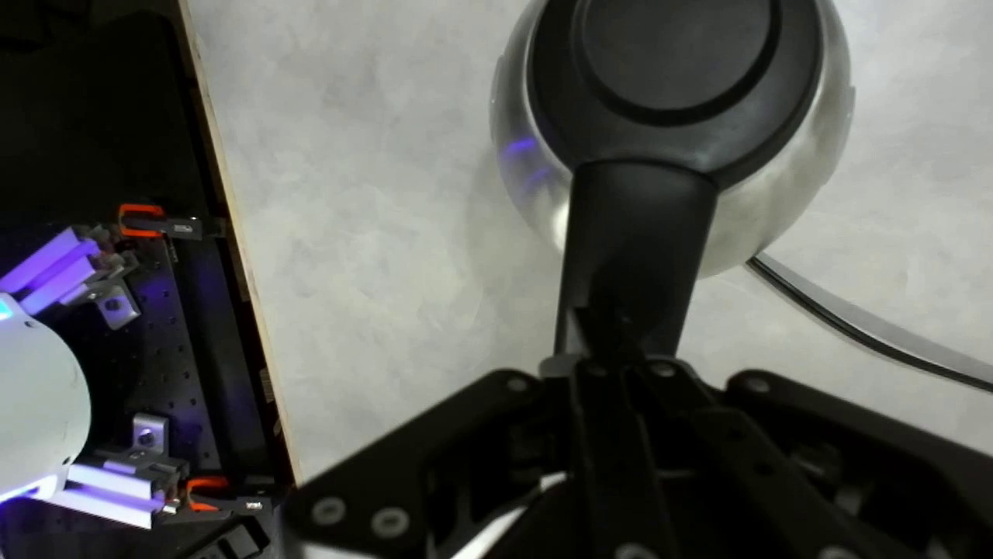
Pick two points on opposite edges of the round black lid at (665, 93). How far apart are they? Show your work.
Physical size ~ 8.0 cm
Edge pixels: (529, 93), (813, 93)
Size in pixels = 813 - 529 = 284 px
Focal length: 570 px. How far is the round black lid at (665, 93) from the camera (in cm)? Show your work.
Distance = focal length * physical size / size in pixels = 570 * 8.0 / 284 = 16.1 cm
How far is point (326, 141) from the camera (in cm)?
43.2
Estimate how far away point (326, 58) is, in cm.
42.4
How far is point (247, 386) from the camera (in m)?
0.505
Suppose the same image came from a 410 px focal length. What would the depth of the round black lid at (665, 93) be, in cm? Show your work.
Distance = focal length * physical size / size in pixels = 410 * 8.0 / 284 = 11.5 cm
